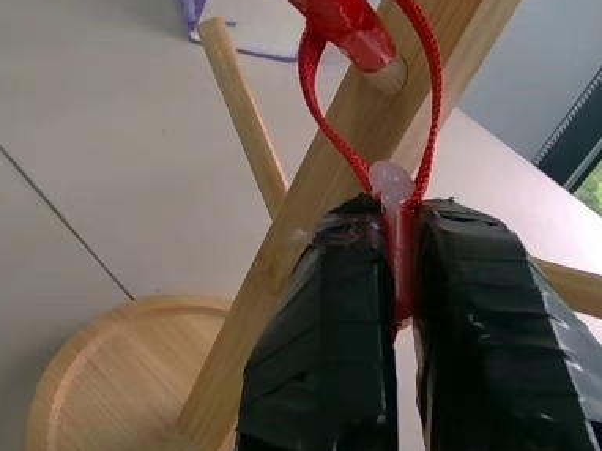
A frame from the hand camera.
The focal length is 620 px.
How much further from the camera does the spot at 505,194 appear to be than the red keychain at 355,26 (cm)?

About 41.9 centimetres

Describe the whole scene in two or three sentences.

A gripper with tape-wrapped fingers is holding a looped cord next to a wooden stand with pegs. The stand has a round wooden base and rests on a pale surface. Part of another item with a thin cord shows at the top left.

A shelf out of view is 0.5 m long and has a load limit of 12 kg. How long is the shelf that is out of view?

The shelf is 0.5 m long.

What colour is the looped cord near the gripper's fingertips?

The looped cord is red.

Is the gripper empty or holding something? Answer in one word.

Holding

